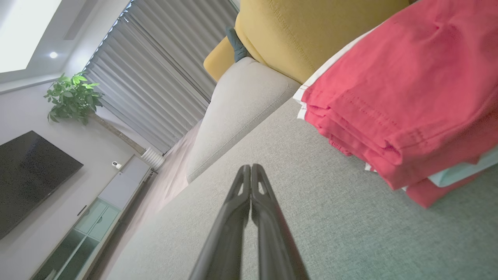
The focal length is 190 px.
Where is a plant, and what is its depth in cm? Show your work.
Position in the image: (73, 96)
Endpoints: (71, 117), (75, 74)
Size in pixels = sqrt((75 - 71)^2 + (117 - 74)^2) = 43 px
True size: about 65.3 cm
Depth = focal length * true size / size in pixels = 190 * 65.3 / 43 = 288.5 cm
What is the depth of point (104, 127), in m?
3.22
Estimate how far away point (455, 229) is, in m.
0.11
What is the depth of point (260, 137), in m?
0.38
